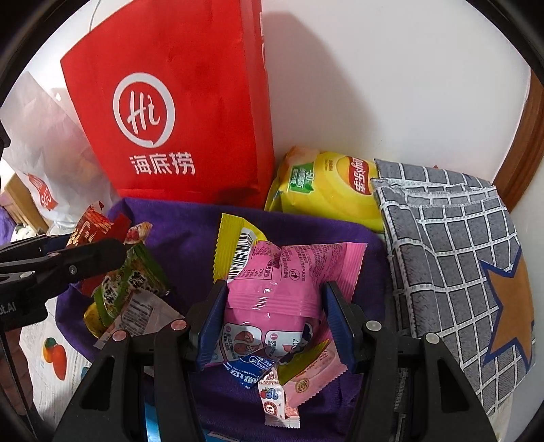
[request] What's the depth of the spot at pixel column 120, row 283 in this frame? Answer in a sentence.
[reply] From the viewpoint of this photo, the spot at pixel column 120, row 283 is 138 mm away.
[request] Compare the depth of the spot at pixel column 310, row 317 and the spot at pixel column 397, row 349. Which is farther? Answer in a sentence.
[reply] Depth comparison of the spot at pixel column 310, row 317 and the spot at pixel column 397, row 349: the farther is the spot at pixel column 310, row 317.
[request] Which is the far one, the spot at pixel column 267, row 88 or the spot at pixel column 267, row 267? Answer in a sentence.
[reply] For the spot at pixel column 267, row 88 versus the spot at pixel column 267, row 267, the deeper object is the spot at pixel column 267, row 88.
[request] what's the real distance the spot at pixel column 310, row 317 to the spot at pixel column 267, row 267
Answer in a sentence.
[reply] The actual distance between the spot at pixel column 310, row 317 and the spot at pixel column 267, row 267 is close to 33 mm.
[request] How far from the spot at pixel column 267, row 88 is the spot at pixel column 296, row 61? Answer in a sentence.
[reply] The vector from the spot at pixel column 296, row 61 to the spot at pixel column 267, row 88 has a length of 57 mm.
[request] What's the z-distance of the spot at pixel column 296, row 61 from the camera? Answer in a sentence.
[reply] The spot at pixel column 296, row 61 is at a depth of 188 mm.
